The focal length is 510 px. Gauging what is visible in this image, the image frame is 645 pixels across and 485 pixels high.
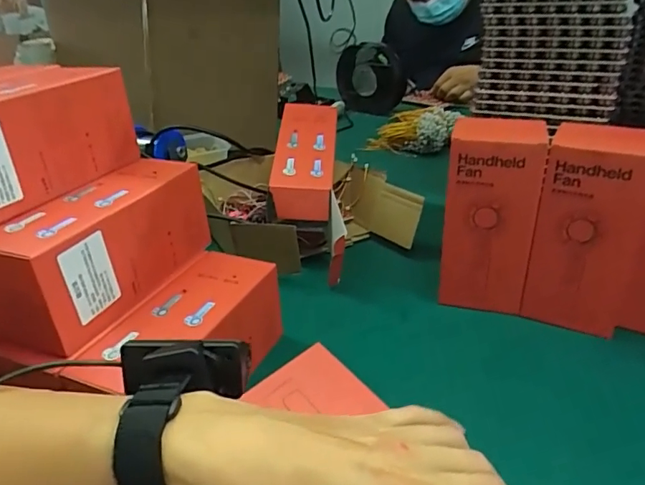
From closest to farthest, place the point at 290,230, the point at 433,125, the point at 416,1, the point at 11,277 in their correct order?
the point at 11,277
the point at 290,230
the point at 433,125
the point at 416,1

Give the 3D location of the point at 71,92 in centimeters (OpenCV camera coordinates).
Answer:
(-20.1, -12.0, 40.7)

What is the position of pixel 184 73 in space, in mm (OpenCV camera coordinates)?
(-396, -484, 1459)

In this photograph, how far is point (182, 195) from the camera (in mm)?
458

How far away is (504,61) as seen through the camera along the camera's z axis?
20.17 inches

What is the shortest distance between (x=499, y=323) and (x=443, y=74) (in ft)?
2.719

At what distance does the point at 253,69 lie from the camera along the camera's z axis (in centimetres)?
132.4

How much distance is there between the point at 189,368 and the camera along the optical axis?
0.898 ft

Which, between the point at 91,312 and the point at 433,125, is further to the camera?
the point at 433,125

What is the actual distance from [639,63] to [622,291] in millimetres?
320

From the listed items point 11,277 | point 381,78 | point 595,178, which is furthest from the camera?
point 381,78

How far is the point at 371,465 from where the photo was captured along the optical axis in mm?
225

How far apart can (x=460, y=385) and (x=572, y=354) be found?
0.351 ft

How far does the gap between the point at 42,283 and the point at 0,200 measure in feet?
0.265

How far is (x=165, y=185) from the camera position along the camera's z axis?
43.5cm

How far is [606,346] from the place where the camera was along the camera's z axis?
0.472 meters

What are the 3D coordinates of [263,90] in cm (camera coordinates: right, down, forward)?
(-16.3, -41.9, 139.9)

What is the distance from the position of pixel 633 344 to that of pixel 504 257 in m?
0.137

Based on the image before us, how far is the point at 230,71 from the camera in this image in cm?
138.9

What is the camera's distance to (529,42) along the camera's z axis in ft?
1.639

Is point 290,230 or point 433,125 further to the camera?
point 433,125

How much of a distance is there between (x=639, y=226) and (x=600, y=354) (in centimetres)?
12.3

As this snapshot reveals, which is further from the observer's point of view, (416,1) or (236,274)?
(416,1)
